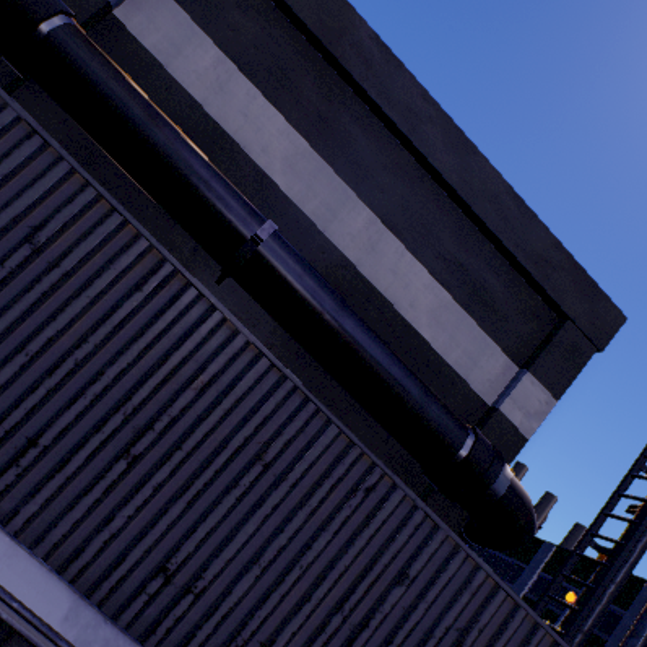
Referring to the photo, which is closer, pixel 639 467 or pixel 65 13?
pixel 65 13

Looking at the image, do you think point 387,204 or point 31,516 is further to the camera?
point 387,204

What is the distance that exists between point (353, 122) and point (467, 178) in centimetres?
247

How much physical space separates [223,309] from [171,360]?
0.60 m

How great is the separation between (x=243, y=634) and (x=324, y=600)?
739mm

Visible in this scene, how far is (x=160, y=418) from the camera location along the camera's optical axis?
400 centimetres

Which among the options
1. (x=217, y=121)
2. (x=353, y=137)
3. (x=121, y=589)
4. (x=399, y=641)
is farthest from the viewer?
(x=353, y=137)

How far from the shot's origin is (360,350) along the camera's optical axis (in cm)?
821

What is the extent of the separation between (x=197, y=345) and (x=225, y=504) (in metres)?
1.33

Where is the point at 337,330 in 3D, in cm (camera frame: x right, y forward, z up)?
(17, 813, -13)

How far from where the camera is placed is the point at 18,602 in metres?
3.34

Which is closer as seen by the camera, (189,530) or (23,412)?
(23,412)

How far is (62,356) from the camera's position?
3.82m

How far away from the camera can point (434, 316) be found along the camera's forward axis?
10477 millimetres

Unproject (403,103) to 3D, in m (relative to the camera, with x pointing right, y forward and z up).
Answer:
(1.45, 10.45, 4.16)

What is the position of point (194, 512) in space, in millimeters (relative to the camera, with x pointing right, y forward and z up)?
(-1059, 4043, -1542)

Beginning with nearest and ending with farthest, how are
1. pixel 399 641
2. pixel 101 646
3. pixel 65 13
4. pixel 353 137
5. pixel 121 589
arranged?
pixel 101 646 → pixel 121 589 → pixel 399 641 → pixel 65 13 → pixel 353 137

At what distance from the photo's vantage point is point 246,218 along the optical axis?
309 inches

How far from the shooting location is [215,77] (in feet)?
31.1

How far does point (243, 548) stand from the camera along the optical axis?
414 cm

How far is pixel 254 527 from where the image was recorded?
4.17 meters

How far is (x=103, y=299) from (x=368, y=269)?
6680 mm

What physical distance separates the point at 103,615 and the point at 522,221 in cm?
1019
